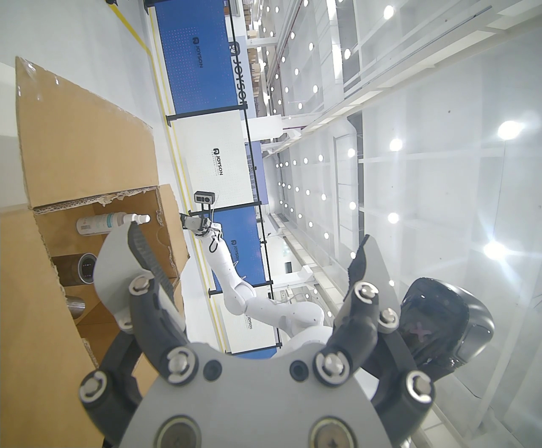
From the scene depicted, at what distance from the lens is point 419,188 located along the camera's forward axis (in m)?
3.791

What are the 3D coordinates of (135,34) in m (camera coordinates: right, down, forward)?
(-1.348, -2.102, 2.025)

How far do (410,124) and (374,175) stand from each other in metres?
1.321

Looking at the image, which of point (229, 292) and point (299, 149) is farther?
point (299, 149)

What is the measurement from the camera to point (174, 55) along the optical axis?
2.496 meters

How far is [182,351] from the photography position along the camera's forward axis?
0.202 feet

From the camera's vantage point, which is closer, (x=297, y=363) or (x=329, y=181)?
(x=297, y=363)

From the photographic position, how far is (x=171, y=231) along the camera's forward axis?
0.475 meters

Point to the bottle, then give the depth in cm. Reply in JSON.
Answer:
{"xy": [106, 222], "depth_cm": 38.3}

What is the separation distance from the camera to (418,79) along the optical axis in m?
3.257

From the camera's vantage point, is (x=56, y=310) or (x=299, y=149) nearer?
(x=56, y=310)

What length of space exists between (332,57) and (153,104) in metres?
4.757

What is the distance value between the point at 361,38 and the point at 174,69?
4.229 m

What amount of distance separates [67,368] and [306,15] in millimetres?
8765

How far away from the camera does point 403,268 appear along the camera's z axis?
4415 mm

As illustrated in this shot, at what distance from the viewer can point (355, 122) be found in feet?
16.893

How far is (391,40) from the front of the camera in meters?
3.435

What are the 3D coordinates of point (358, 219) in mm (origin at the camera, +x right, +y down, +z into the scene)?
(2752, -212, 5596)
